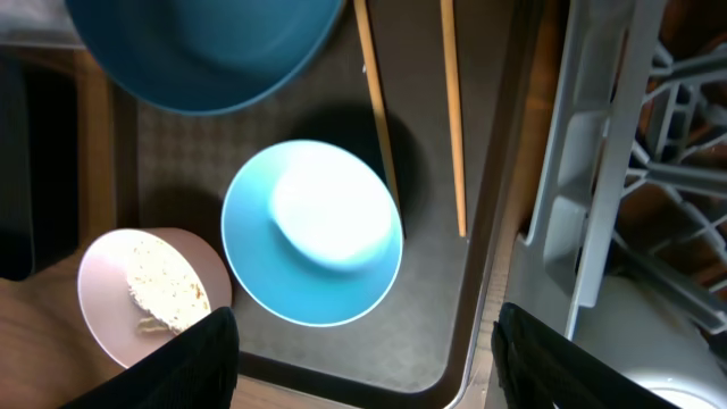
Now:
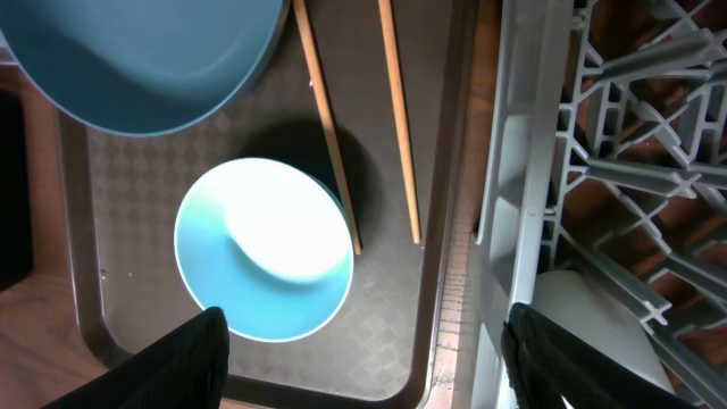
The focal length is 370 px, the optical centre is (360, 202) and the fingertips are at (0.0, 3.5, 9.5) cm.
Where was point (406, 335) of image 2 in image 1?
[444, 330]
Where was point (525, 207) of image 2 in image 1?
[597, 205]
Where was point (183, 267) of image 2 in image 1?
[229, 249]
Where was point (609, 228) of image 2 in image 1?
[667, 236]
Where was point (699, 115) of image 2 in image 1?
out of view
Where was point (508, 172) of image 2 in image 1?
[569, 171]
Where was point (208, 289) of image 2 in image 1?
[250, 271]
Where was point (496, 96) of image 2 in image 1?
[558, 92]
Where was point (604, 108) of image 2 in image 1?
[671, 111]
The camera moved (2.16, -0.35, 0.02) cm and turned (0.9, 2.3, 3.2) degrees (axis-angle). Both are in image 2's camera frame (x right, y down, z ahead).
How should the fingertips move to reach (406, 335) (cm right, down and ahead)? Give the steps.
Same point in image 1: (444, 330)
Lens distortion: small
Corrected for the turn = (444, 330) rotated by (-0.9, -2.3, -3.2) degrees = (436, 331)
Disparity in x = 436 − 406 = 30 px
Pixels from centre = 436 − 360 = 76 px
Depth = (focal length × move right − pixels from centre × move ahead) / disparity = (370 × 2.16 − 76 × 0.02) / 30 = (799.2 − 1.52) / 30 = 797.68 / 30 = 26.6 cm
Right of the camera = (x − centre x) × depth / focal length = (406 − 360) × 26.6 / 370 = 3.3 cm
Down from the camera = (y − centre y) × depth / focal length = (335 − 202) × 26.6 / 370 = 9.6 cm
From the fingertips = (right, down, depth) − fingertips = (3.3, 9.6, 26.6) − (0.0, 3.5, 9.5) = (3.3, 6.1, 17.1) cm
Between the fingers? no
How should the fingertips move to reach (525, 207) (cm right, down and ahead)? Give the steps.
Same point in image 1: (597, 205)
Lens distortion: small
Corrected for the turn = (597, 205) rotated by (-0.9, -2.3, -3.2) degrees = (577, 198)
Disparity in x = 577 − 525 = 52 px
Pixels from centre = 577 − 360 = 217 px
Depth = (focal length × move right − pixels from centre × move ahead) / disparity = (370 × 2.16 − 217 × 0.02) / 52 = (799.2 − 4.34) / 52 = 794.86 / 52 = 15.3 cm
Right of the camera = (x − centre x) × depth / focal length = (525 − 360) × 15.3 / 370 = 6.8 cm
Down from the camera = (y − centre y) × depth / focal length = (207 − 202) × 15.3 / 370 = 0.2 cm
From the fingertips = (right, down, depth) − fingertips = (6.8, 0.2, 15.3) − (0.0, 3.5, 9.5) = (6.8, -3.3, 5.8) cm
Between the fingers? no
